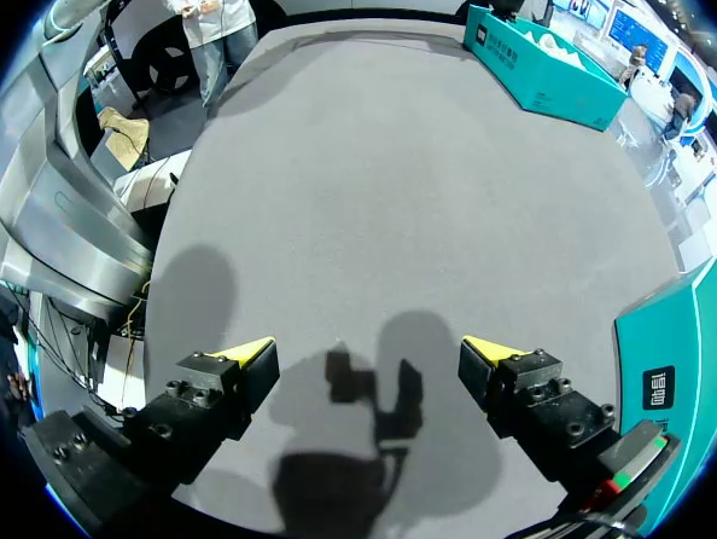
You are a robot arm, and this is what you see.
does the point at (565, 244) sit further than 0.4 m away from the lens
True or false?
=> False.
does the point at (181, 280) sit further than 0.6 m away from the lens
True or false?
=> False.
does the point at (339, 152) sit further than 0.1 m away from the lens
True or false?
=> True.
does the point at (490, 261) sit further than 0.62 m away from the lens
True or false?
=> False.
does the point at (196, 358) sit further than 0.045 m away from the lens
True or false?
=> True.
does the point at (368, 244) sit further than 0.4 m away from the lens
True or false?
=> False.
